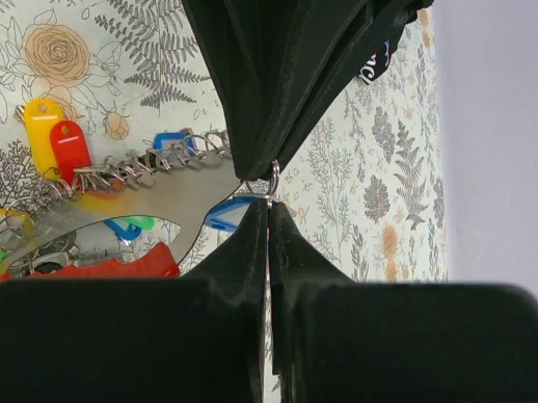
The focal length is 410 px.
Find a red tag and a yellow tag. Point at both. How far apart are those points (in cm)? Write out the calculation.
Red tag: at (66, 137), depth ≈ 24.3 cm
Yellow tag: at (44, 112), depth ≈ 23.9 cm
Difference across the image ≈ 1.9 cm
Depth difference = 24.3 − 23.9 = 0.4 cm
Total distance = √(difference across the image² + depth difference²) = √(1.9² + 0.4²) = 1.9 cm
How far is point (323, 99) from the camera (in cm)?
13.1
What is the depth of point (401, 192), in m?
0.553
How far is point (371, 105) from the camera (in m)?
0.519
